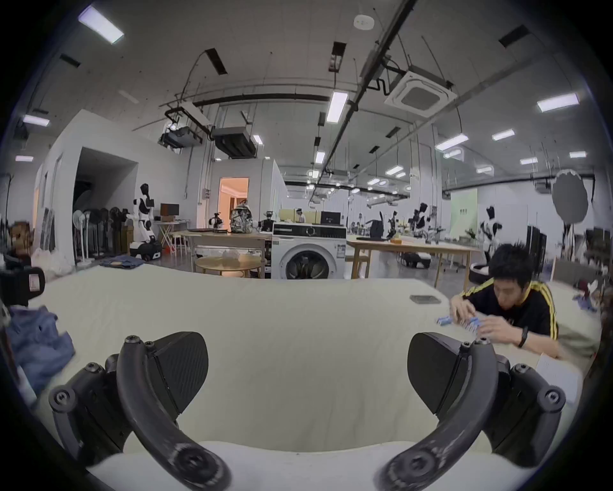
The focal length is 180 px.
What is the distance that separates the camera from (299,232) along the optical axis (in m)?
1.397

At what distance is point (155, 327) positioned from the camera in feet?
1.210

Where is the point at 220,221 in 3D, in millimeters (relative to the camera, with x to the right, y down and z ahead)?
(-1808, -511, 3548)

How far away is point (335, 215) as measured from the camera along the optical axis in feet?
26.146

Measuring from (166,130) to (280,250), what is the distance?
6117 millimetres

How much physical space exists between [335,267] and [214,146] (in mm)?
6712

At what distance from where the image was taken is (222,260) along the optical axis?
1805mm

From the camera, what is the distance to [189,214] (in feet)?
17.327

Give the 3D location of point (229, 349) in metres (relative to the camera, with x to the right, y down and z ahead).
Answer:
(-0.186, 0.250, 0.367)

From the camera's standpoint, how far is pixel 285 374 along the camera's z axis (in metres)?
0.313

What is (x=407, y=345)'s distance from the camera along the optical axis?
0.388 m

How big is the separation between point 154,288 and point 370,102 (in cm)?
682.2

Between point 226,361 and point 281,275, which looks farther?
point 281,275

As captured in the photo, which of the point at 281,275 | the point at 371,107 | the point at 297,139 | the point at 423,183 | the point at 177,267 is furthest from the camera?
the point at 297,139

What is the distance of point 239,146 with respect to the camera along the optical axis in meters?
4.959

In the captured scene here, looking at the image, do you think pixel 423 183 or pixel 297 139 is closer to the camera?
pixel 423 183

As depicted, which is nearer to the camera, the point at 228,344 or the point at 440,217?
the point at 228,344

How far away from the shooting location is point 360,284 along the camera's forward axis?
2.947ft

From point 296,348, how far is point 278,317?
0.538 ft

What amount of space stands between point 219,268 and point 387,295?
4.586 ft

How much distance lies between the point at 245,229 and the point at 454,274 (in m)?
4.264

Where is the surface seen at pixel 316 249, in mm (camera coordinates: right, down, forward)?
(80, 31, 1424)

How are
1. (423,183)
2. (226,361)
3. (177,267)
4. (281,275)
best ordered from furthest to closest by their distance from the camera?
(423,183) > (177,267) > (281,275) > (226,361)
